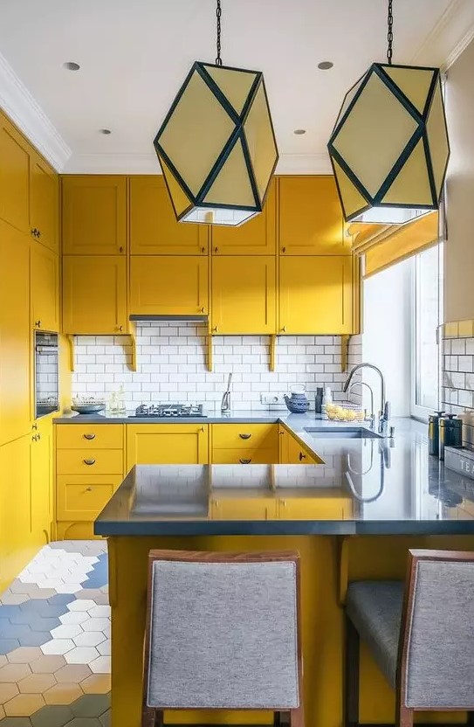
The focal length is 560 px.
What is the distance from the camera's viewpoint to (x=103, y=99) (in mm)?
3275

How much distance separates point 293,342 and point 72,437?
6.09ft

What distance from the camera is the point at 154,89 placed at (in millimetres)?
3156

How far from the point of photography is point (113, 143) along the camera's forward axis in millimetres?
3957

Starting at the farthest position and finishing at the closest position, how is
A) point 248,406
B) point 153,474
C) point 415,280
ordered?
1. point 248,406
2. point 415,280
3. point 153,474

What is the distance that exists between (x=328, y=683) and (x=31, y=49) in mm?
2992

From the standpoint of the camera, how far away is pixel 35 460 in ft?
11.9

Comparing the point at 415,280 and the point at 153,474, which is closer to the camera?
the point at 153,474

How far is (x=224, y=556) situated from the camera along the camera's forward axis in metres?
1.31

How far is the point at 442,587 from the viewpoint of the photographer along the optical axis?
128 centimetres

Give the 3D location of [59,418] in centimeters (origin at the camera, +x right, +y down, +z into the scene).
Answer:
(-127, 39, 405)

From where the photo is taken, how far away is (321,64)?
2883 mm

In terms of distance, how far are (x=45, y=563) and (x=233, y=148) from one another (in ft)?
10.2

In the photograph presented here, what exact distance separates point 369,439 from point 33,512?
86.8 inches

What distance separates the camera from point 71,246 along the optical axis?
4.18 metres

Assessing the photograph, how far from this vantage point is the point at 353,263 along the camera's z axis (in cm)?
427

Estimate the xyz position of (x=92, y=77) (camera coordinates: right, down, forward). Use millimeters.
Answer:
(-774, -1537, 3027)

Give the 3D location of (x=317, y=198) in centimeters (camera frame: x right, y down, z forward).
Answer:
(61, -124, 425)

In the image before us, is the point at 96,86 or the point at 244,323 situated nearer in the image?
the point at 96,86

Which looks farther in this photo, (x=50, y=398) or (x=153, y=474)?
(x=50, y=398)

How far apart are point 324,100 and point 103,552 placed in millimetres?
3212

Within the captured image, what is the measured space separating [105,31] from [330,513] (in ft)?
7.75

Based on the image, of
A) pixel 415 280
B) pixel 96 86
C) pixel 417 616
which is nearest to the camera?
pixel 417 616
